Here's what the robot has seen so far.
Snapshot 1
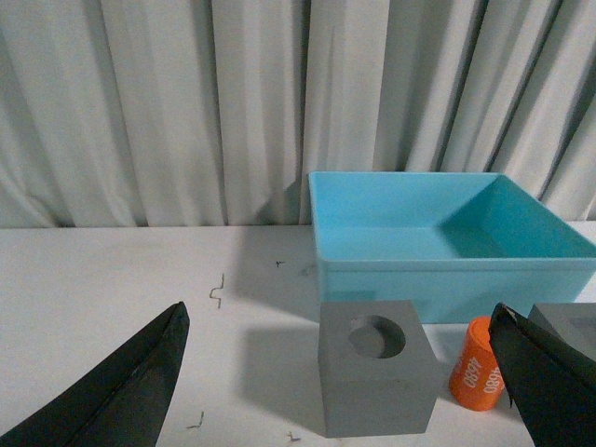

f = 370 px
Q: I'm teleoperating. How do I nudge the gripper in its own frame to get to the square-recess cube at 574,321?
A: 239 millimetres right, 167 millimetres down and 166 millimetres forward in the hand's frame.
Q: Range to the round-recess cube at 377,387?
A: It's 292 millimetres away.
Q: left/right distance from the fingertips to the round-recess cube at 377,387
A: About 54 millimetres right.
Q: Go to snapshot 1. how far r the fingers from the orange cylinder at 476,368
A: The gap is 288 millimetres.
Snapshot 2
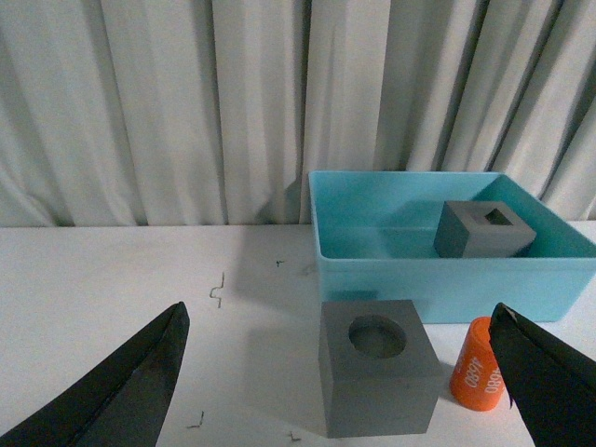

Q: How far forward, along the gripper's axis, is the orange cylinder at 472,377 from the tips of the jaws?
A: That'd be 143 millimetres.
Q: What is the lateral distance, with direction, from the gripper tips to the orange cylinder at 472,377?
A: About 149 millimetres right, I think.
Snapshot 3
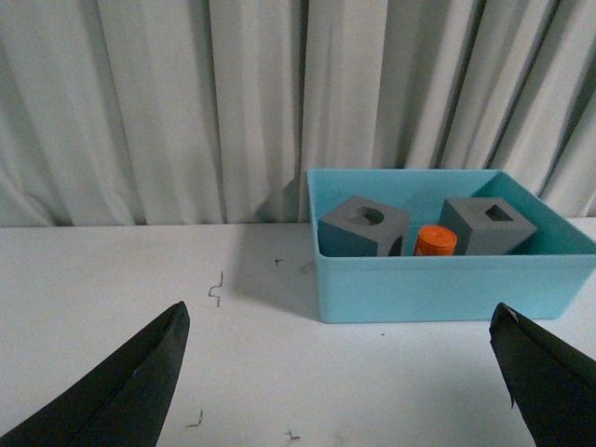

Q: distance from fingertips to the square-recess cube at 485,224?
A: approx 444 millimetres
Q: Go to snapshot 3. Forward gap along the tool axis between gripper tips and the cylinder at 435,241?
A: 302 millimetres ahead.
